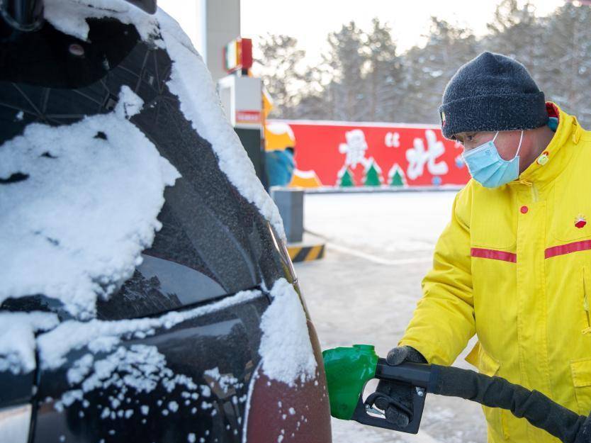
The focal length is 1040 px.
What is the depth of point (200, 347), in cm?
196.9
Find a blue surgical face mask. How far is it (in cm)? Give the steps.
Position in the image: (492, 164)
Opposite edges: (463, 160), (517, 167)
Size in the image = sqrt((517 - 463)^2 + (167 - 160)^2) = 54 px
True size: about 13.5 cm
Distance = focal length * true size / size in the image = 1040 * 13.5 / 54 = 260.0 cm
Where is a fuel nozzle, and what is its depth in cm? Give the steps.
Position in the image: (358, 375)
Opposite edges: (324, 371), (424, 402)
Size in the image = sqrt((424 - 324)^2 + (402 - 371)^2) = 105 px
True size: about 24.4 cm
Distance = focal length * true size / size in the image = 1040 * 24.4 / 105 = 241.7 cm
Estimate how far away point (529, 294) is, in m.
2.491
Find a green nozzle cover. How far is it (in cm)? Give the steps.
Position in the image: (348, 376)
Opposite edges: (336, 417), (356, 344)
Size in the image = sqrt((356 - 336)^2 + (417 - 344)^2) = 76 px
True size: about 17.5 cm
Distance = focal length * true size / size in the image = 1040 * 17.5 / 76 = 239.5 cm
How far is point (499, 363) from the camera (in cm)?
262.8
